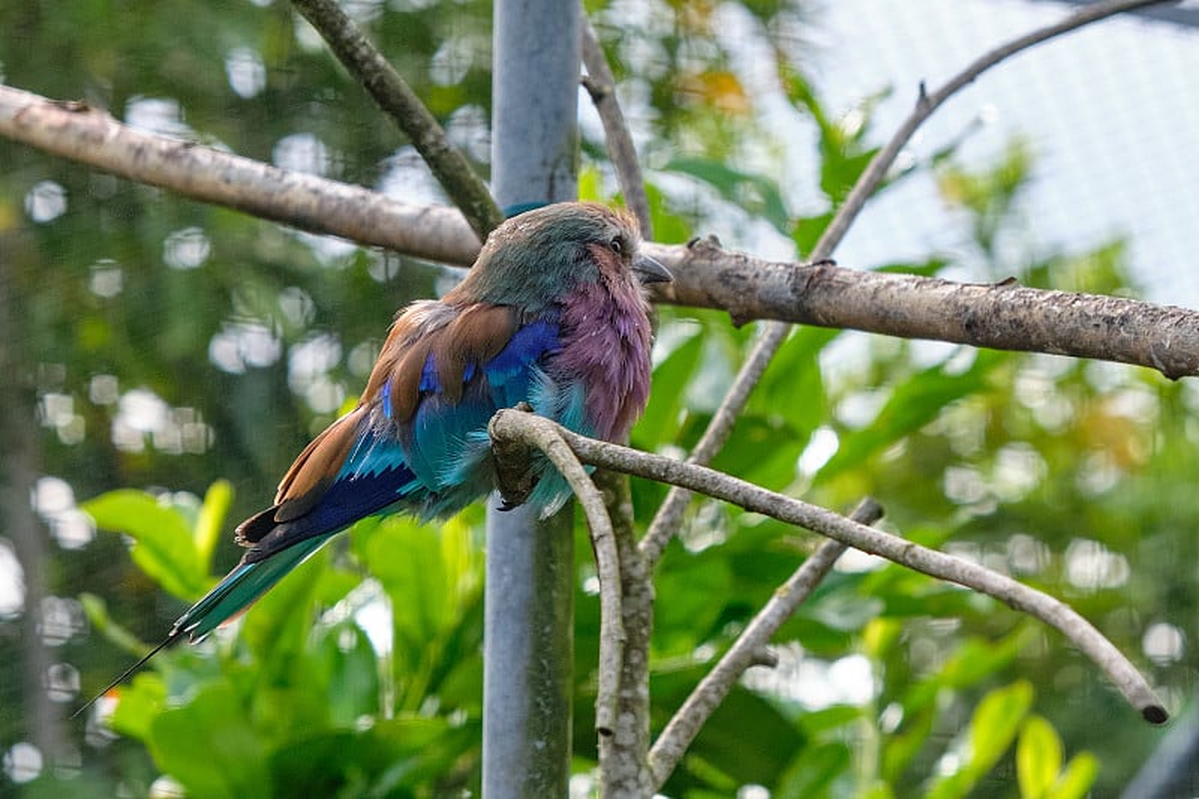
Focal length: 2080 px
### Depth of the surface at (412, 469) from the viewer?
Somewhere near 38.1 inches.

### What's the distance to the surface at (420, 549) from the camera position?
The depth is 48.6 inches.

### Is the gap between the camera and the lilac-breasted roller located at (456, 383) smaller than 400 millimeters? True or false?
False.

